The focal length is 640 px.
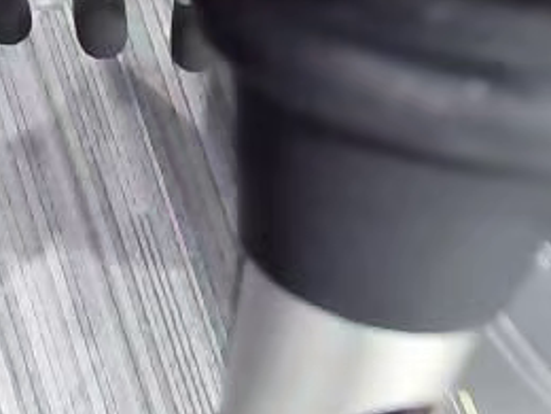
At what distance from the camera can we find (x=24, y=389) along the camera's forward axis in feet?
1.753

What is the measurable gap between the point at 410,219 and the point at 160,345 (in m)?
0.548

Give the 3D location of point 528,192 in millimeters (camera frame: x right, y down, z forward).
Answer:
(21, -1, 56)

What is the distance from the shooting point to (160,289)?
58.3cm

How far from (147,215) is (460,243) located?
547mm

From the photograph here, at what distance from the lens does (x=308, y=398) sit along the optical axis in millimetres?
66

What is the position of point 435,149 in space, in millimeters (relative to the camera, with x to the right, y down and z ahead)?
(12, -5, 53)

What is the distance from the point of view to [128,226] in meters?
0.580

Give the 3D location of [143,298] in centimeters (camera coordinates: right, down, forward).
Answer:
(-12.3, 8.3, 57.7)

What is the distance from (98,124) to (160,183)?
0.081 meters

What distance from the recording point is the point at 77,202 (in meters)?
0.568

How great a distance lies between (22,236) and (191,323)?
0.174 m

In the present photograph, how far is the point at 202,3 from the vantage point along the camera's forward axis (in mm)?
59

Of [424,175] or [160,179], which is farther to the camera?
[160,179]

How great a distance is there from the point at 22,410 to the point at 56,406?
2.9 centimetres

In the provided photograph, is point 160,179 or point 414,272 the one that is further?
point 160,179

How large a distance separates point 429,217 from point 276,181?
0.013 metres

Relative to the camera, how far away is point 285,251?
6.1cm

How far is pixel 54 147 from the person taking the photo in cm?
56.7

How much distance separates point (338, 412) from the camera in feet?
0.215
